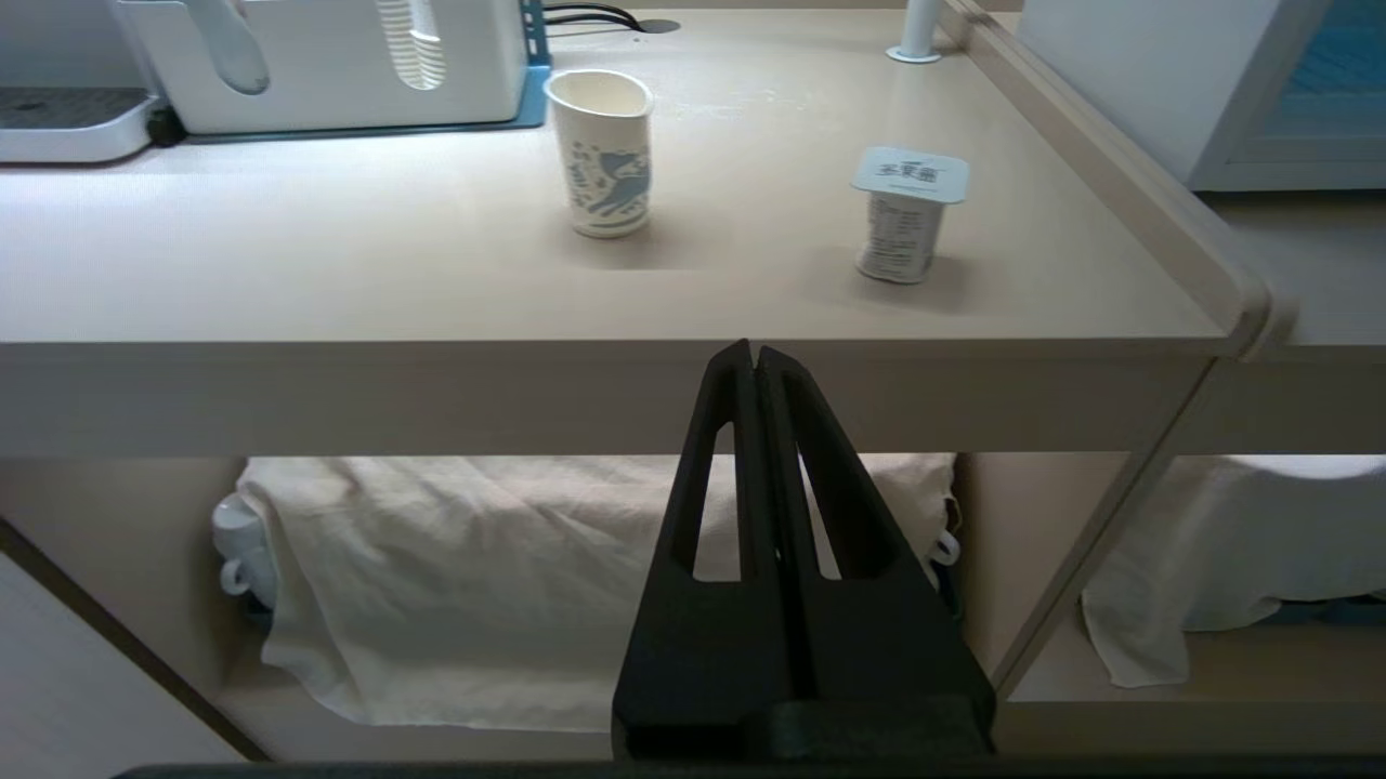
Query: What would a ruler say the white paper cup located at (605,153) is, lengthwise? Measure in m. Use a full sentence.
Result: Measured end to end, the white paper cup located at (605,153) is approximately 0.108 meters.
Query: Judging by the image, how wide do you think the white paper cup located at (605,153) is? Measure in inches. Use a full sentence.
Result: Width-wise, the white paper cup located at (605,153) comes in at 2.3 inches.
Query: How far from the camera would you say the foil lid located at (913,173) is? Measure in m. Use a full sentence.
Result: Looking through the camera, the foil lid located at (913,173) is about 0.403 meters away.
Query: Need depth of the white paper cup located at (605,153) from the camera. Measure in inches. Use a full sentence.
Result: The camera is separated from the white paper cup located at (605,153) by 16.6 inches.
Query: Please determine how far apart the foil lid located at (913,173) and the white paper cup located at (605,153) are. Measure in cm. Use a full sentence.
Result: Taking depth into account, the foil lid located at (913,173) and the white paper cup located at (605,153) are 18.0 centimeters apart.
